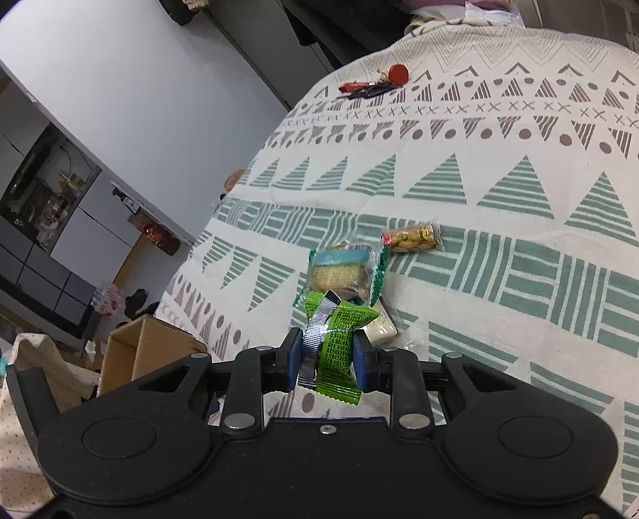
Which is nearest the camera out of the green packet at column 340, row 343 and pixel column 284, row 193?
green packet at column 340, row 343
What's the z-distance of pixel column 290, row 229 from the camera, in centimeters?
38.9
Pixel column 112, row 296 vs pixel column 456, row 311, which is nearer the lens?
pixel column 456, row 311
What's the camera-distance offset of pixel column 112, row 157 beyond pixel column 537, row 404, in centimeters?
96.3
What distance is there between pixel column 284, row 193 and the green packet at column 340, row 343, in centimeters?
34.9
